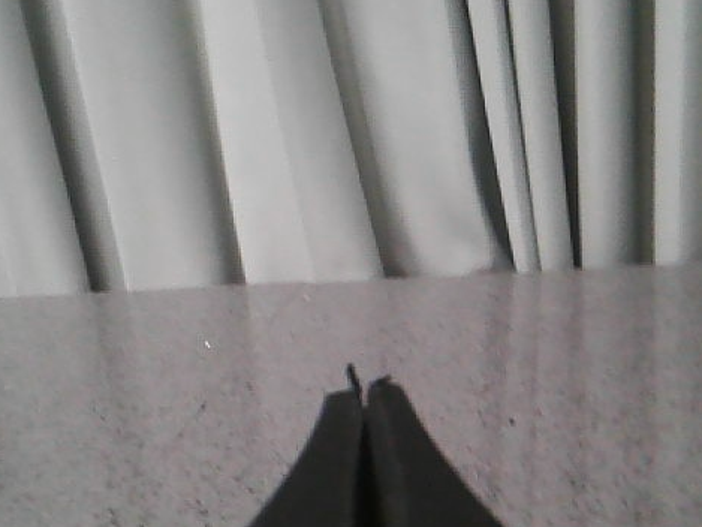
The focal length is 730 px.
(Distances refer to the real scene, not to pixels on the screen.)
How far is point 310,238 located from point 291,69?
15.0cm

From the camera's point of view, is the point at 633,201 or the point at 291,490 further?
the point at 633,201

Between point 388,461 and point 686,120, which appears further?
point 686,120

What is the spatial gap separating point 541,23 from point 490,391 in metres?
0.31

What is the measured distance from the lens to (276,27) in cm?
60.6

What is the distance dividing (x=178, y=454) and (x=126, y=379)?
126 mm

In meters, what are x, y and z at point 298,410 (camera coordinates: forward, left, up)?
(0.432, 0.031, -0.086)

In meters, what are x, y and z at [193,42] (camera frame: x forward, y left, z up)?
(0.668, 0.143, 0.201)

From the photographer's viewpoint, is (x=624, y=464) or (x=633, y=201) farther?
(x=633, y=201)

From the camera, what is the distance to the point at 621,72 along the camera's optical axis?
58.5 cm

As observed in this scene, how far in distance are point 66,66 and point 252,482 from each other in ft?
1.57

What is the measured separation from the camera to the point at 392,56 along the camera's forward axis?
621 millimetres

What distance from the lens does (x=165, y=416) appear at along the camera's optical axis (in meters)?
0.45

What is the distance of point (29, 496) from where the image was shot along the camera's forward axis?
0.38 metres

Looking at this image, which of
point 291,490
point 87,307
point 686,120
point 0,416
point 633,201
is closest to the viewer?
point 291,490

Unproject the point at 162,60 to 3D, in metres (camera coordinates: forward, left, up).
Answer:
(0.663, 0.170, 0.183)

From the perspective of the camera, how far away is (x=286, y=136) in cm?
63.6

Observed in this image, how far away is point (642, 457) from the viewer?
344mm

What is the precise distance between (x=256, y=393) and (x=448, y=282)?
22.4 cm

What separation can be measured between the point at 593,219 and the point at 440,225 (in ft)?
0.44

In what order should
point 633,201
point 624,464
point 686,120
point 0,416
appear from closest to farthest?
point 624,464, point 0,416, point 686,120, point 633,201

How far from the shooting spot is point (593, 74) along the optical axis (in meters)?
0.58

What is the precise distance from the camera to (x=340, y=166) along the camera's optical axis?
2.119ft
